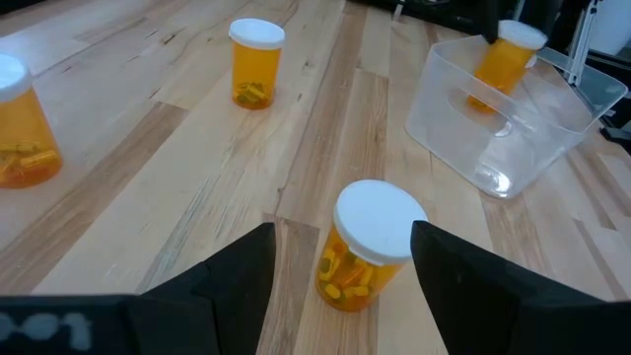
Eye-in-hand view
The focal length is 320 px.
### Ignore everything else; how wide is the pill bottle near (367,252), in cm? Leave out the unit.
3.9

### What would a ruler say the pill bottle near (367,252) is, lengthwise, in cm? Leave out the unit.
7.7

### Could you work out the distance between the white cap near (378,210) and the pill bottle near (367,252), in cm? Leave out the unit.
2.4

